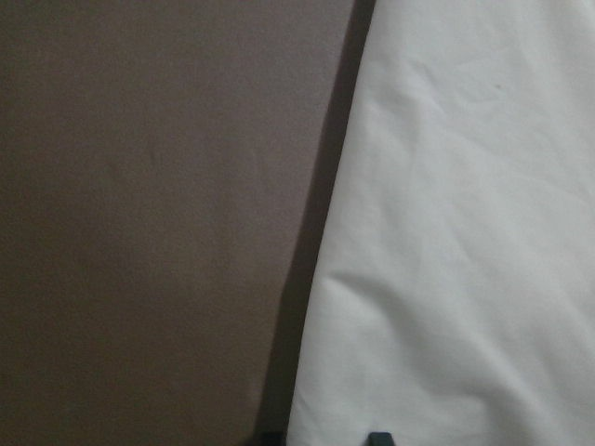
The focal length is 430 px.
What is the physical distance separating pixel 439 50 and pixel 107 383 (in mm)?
171

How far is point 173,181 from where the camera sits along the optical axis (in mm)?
143

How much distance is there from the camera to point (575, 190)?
0.651 ft

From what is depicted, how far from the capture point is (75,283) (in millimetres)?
131

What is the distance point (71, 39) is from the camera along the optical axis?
135 mm

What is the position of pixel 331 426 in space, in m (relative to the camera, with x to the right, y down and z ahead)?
(0.011, 0.069, 0.147)

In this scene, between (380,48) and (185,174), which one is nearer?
(185,174)

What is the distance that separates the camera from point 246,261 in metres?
0.150

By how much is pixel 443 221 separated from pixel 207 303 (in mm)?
92

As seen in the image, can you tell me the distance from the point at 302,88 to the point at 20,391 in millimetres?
134

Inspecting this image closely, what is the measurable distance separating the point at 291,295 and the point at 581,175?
150 millimetres

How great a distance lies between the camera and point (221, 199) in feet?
0.487

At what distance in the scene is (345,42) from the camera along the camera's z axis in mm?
170

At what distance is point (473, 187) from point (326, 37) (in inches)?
3.25

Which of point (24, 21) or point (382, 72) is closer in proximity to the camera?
point (24, 21)

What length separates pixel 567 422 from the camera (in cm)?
17.9

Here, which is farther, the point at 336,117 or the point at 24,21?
the point at 336,117

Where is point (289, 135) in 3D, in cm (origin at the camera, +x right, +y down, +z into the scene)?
(-0.3, -3.3, 15.9)

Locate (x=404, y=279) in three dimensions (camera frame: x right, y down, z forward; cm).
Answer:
(3.9, 1.9, 15.6)

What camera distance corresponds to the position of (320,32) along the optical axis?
16.7cm

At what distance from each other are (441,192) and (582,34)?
12.5 cm
